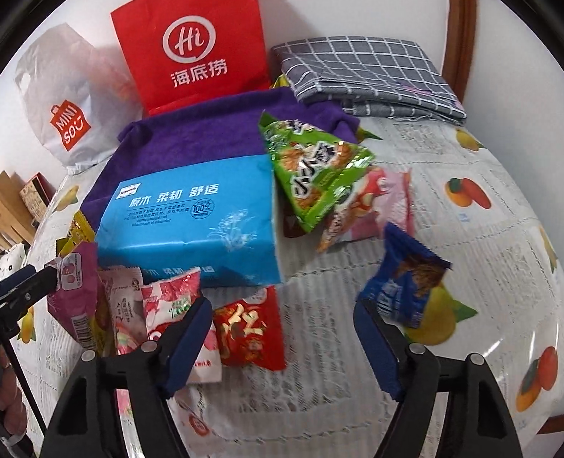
Give the depth of the surface at (367, 244) relative to the camera.
Answer:
182 mm
The surface at (294, 361) and the surface at (460, 268): which is further from the camera?
Answer:
The surface at (460, 268)
How much deeper does the surface at (198, 62) sit in the image than the surface at (237, 221)?
Answer:
137 mm
